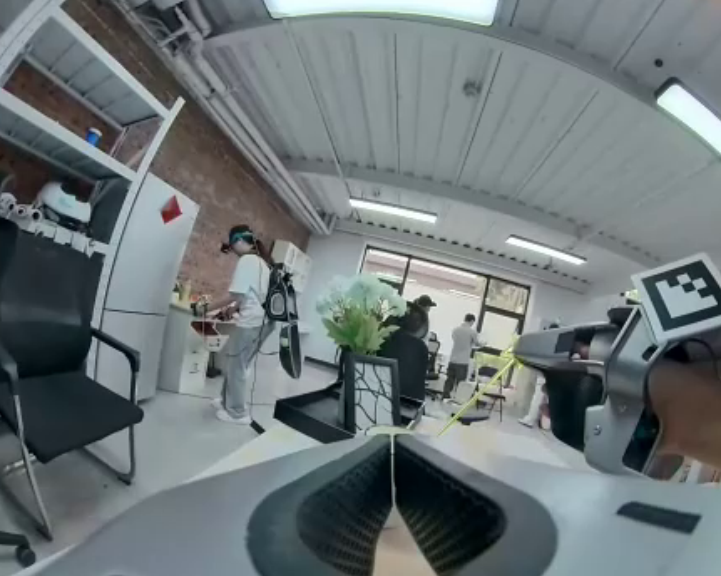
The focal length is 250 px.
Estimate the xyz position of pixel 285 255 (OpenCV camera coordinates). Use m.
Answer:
(-1.109, -0.487, 3.703)

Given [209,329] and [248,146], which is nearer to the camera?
[209,329]

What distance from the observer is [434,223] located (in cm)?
407.7

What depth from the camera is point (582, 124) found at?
1388 mm

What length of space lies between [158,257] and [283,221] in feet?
8.794

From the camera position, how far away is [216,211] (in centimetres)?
261.9

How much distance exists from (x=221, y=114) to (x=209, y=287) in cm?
178.0

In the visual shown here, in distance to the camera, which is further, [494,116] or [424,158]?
[424,158]

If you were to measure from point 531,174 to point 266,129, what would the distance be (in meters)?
3.004

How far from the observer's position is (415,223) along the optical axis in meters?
4.283

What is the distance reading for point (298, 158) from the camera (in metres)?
3.278

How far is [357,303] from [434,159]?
8.830 ft

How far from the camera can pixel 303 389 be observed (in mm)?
2939

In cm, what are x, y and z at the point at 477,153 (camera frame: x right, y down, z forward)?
(113.6, -138.4, 224.5)

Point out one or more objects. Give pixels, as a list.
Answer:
- stick (494,380)

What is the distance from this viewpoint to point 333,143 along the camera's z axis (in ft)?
9.169

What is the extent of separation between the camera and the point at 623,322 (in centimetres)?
11.8

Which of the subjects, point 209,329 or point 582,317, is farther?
point 582,317
